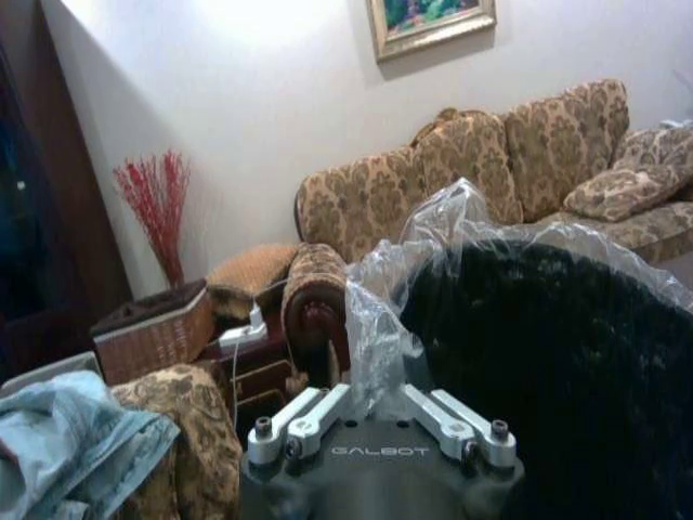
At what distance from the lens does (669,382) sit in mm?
215

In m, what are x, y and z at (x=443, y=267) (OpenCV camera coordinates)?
(0.066, 0.002, 0.252)

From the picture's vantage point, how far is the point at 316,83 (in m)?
2.233

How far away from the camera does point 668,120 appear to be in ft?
8.213

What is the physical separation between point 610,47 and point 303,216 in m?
2.281

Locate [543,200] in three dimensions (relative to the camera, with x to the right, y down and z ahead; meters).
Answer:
(1.152, -0.277, 2.094)

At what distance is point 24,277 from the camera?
1.831 meters

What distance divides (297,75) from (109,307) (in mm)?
1547

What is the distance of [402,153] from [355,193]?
33.9cm

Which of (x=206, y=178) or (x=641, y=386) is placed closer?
(x=641, y=386)

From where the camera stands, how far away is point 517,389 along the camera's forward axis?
0.843 ft

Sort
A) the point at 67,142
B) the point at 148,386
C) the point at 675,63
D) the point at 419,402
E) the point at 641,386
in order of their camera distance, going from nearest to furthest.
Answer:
the point at 419,402 → the point at 641,386 → the point at 148,386 → the point at 67,142 → the point at 675,63

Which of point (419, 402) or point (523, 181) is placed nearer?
point (419, 402)

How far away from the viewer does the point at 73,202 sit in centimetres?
192.9

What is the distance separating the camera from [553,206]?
2.084 metres

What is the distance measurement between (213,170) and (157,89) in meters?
0.478

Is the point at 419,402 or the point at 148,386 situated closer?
the point at 419,402

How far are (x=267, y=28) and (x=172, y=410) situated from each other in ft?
6.067

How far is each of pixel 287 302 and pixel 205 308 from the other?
0.528 meters

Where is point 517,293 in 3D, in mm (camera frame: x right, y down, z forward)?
(122, 17, 256)

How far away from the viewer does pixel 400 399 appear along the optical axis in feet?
0.580

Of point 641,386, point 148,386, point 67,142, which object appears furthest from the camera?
point 67,142

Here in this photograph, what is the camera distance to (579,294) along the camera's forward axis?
0.791ft
